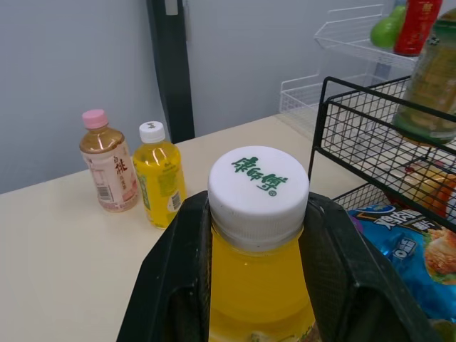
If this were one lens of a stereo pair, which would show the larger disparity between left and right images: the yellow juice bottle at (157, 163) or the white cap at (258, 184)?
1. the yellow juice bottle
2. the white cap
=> 2.
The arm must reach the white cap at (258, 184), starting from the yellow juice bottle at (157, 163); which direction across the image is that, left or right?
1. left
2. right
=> 2.
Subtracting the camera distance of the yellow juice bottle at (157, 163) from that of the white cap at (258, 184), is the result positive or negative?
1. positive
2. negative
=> 2.
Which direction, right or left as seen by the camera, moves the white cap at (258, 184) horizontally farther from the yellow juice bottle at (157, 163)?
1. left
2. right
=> 2.
